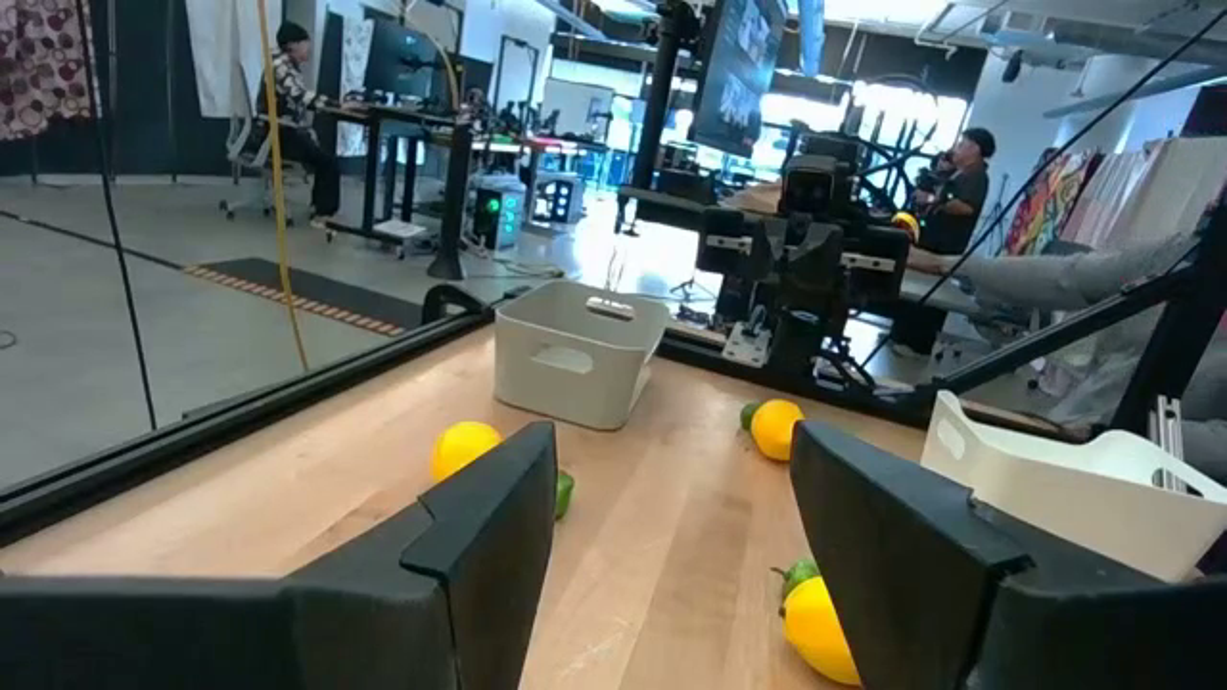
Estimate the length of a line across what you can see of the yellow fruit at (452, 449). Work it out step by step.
True span ~ 4.4 cm
Opposite edges: (432, 464), (489, 425)
Apparent span = sqrt((489 - 432)**2 + (464 - 425)**2) = 69 px
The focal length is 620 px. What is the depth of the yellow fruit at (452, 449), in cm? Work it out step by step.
Distance = focal length * true span / apparent span = 620 * 4.4 / 69 = 39.5 cm
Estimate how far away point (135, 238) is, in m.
3.69
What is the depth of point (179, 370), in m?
2.33
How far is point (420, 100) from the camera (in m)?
4.17
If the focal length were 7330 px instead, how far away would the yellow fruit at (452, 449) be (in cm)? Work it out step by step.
Distance = focal length * true span / apparent span = 7330 * 4.4 / 69 = 467.4 cm
